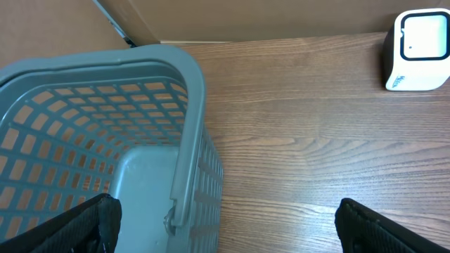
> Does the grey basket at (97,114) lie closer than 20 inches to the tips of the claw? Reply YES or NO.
YES
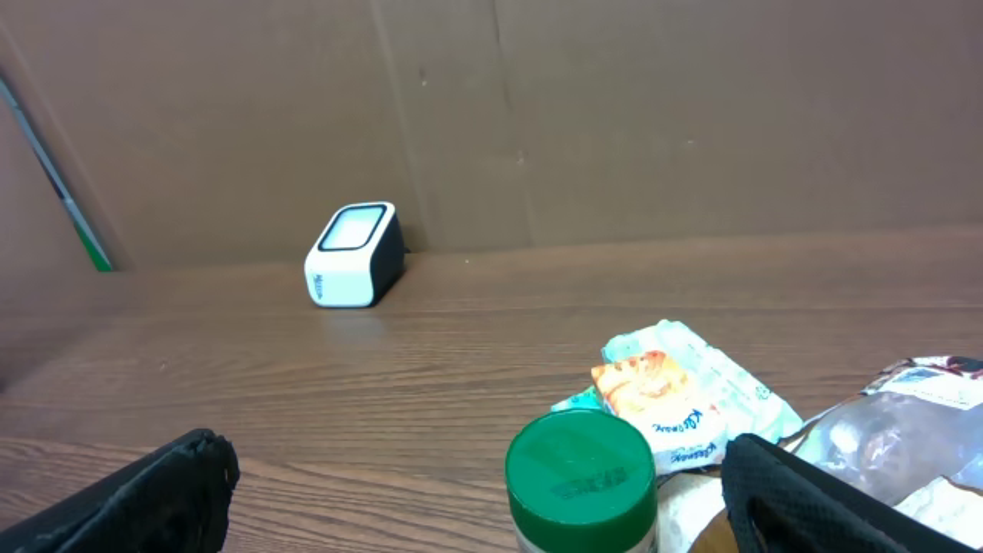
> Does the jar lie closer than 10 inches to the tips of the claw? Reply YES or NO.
YES
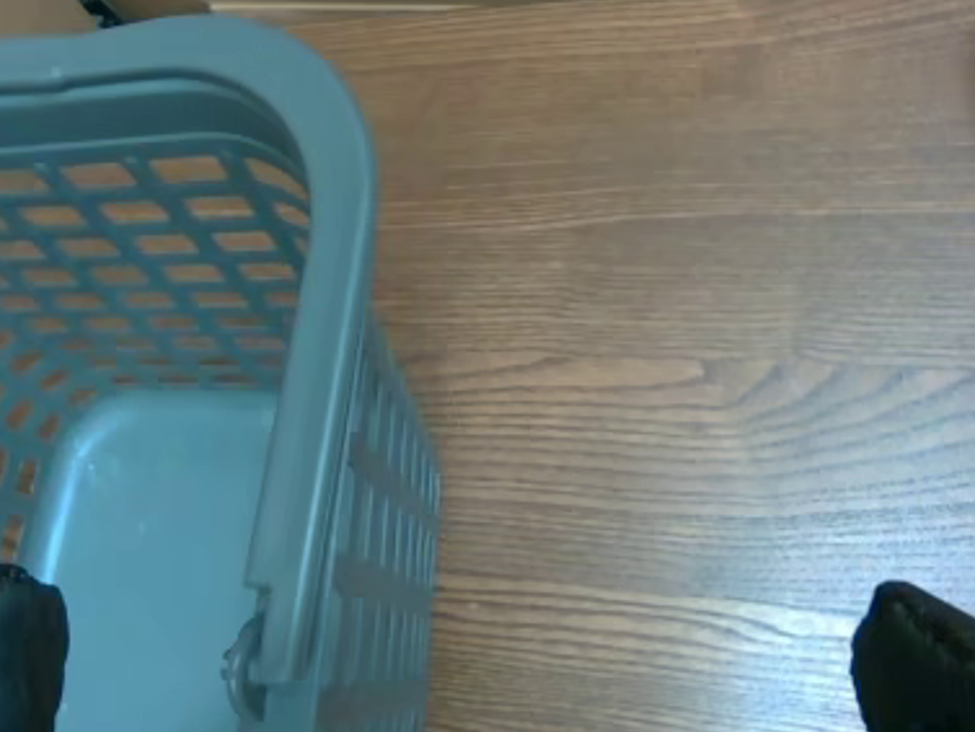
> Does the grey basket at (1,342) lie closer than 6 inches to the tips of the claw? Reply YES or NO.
NO
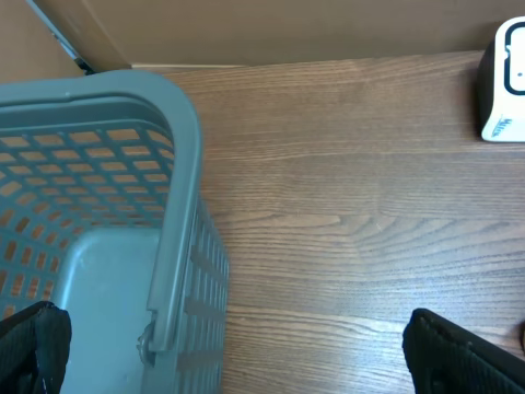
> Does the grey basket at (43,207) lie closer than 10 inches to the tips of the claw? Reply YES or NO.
NO
